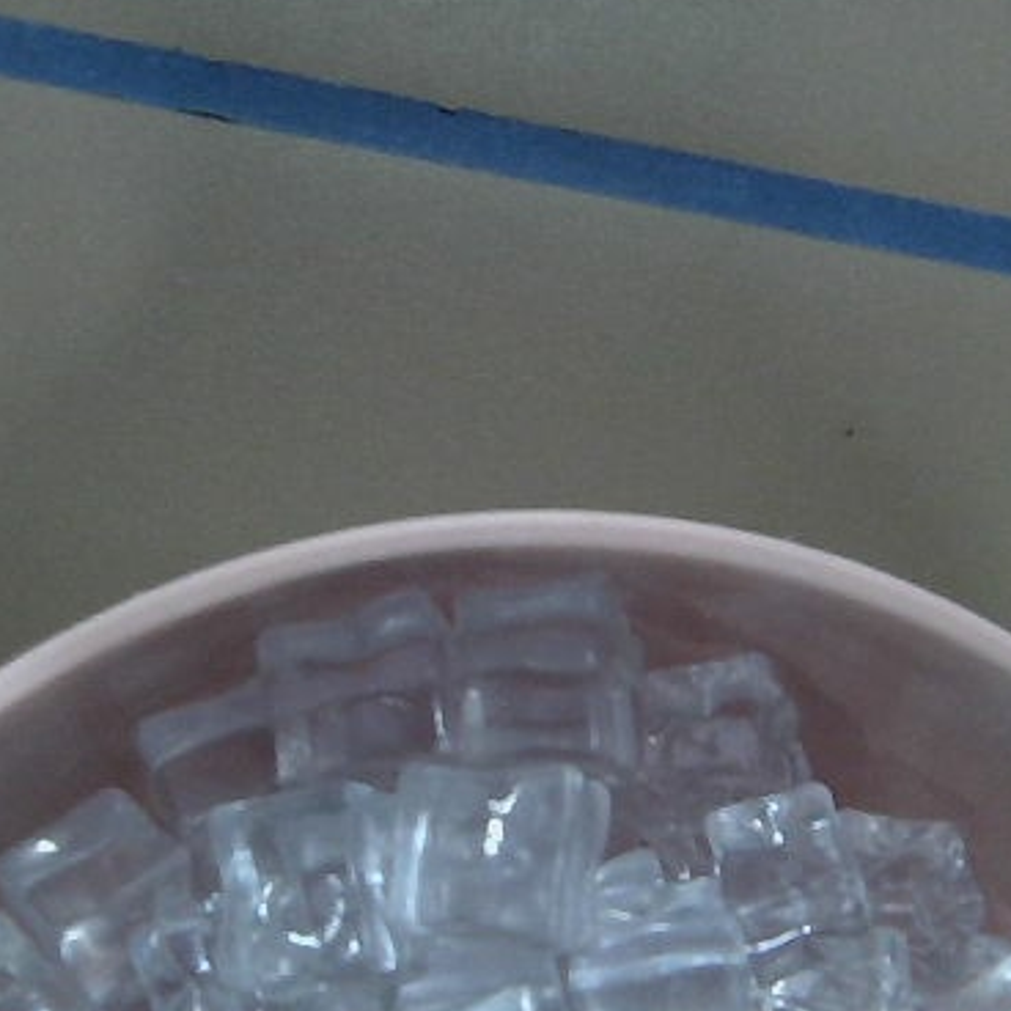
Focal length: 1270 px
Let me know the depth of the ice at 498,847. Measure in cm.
approximately 16.5 cm
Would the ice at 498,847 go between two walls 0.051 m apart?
yes
